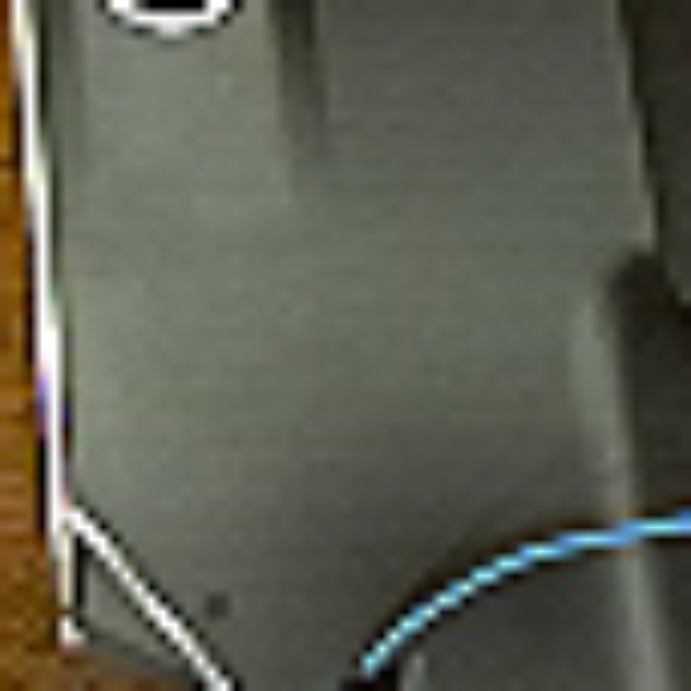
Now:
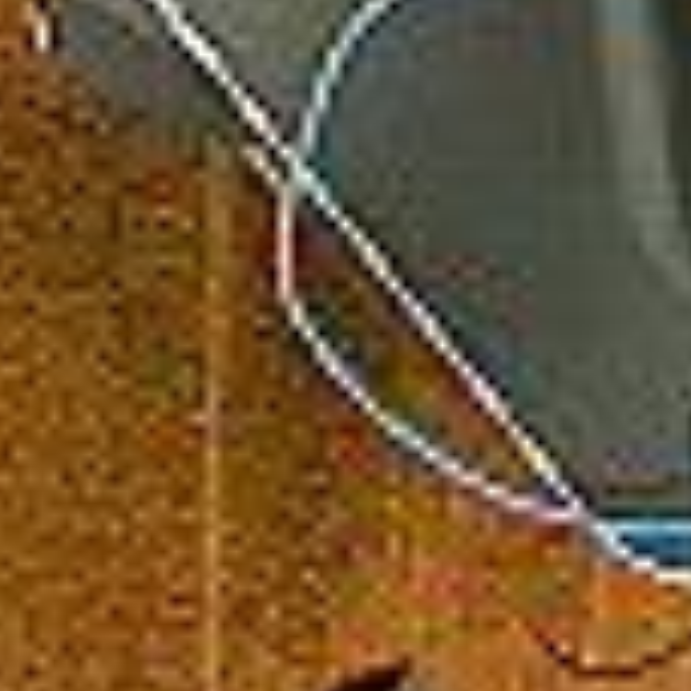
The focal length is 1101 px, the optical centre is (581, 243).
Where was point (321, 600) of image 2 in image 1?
out of view
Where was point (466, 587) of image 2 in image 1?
out of view
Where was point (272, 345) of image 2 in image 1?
out of view
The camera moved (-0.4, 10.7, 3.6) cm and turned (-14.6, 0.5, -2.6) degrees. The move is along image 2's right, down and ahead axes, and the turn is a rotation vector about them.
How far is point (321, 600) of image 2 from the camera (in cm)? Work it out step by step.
Same point in image 1: out of view, so can't triangulate
Depth ≈ 73.3 cm
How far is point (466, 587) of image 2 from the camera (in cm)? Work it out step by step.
Same point in image 1: out of view, so can't triangulate
Depth ≈ 76.2 cm
